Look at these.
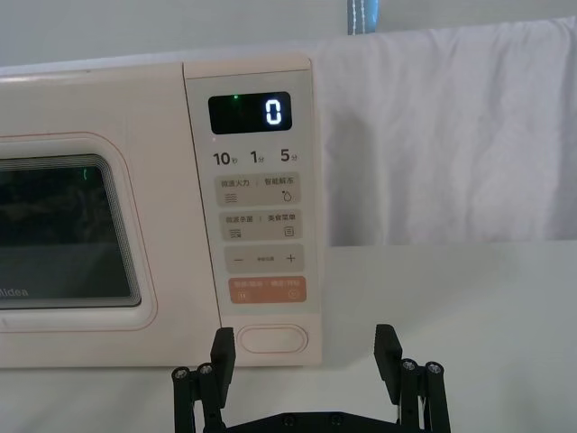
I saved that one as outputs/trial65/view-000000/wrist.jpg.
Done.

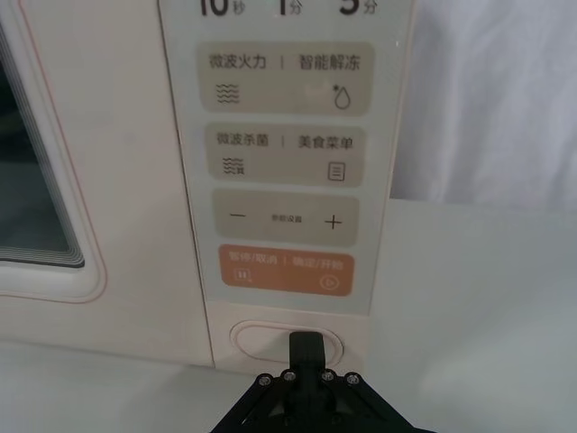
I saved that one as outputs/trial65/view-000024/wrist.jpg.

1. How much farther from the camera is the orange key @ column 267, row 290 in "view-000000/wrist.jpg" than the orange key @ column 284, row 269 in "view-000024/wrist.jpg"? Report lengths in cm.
11.6 centimeters
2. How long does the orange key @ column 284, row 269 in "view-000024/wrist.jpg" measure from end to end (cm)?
roughly 5.8 centimeters
